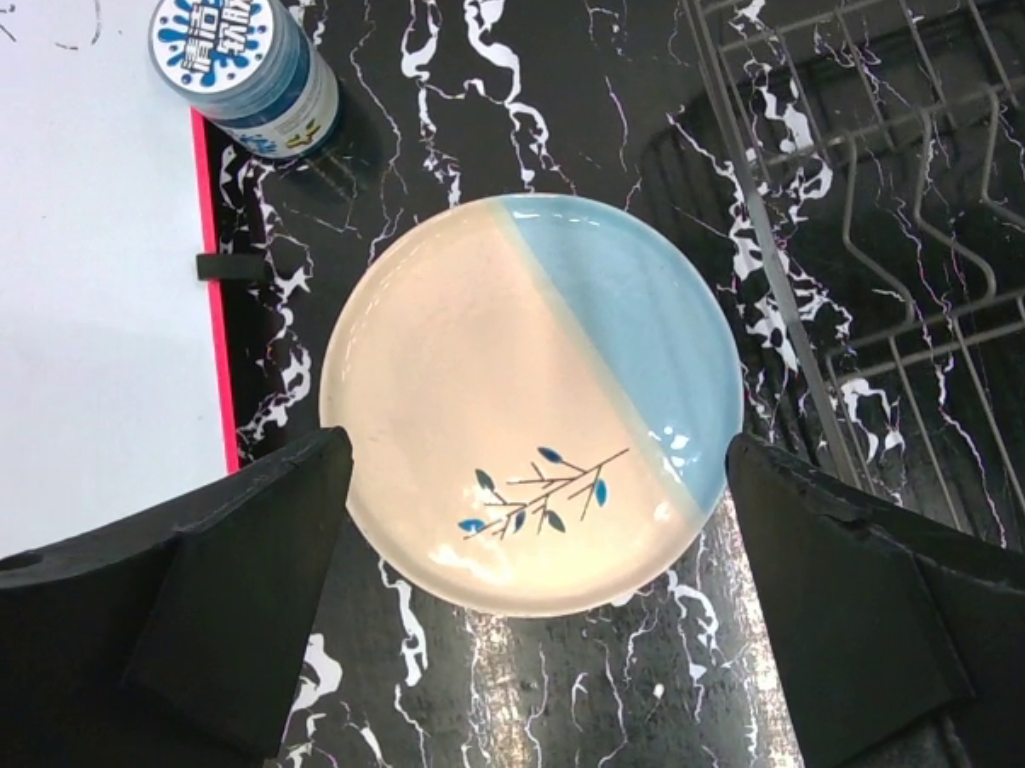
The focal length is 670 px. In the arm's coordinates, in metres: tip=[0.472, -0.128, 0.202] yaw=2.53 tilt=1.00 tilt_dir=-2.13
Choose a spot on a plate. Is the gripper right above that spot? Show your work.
Plate: pixel (532, 372)
Where the gripper would land: (572, 452)
Gap right in the image: about -0.020 m
Gap up in the image: about 0.039 m
Image right, in the arm's axes = (cos(yaw), sin(yaw)) = (cos(2.53), sin(2.53)) = (-0.819, 0.574)
Image up, in the arm's axes = (-sin(yaw), cos(yaw)) = (-0.574, -0.819)
Move = gap right * image right + gap up * image up = -0.020 * (-0.819, 0.574) + 0.039 * (-0.574, -0.819) = (-0.006, -0.043) m
Target = tip + move = (0.472, -0.128) + (-0.006, -0.043) = (0.466, -0.171) m
Distance to move = sqrt((-0.006)^2 + (-0.043)^2) = 0.043 m
Lined up (within 0.02 m)? 0.043 >= 0.02, so no
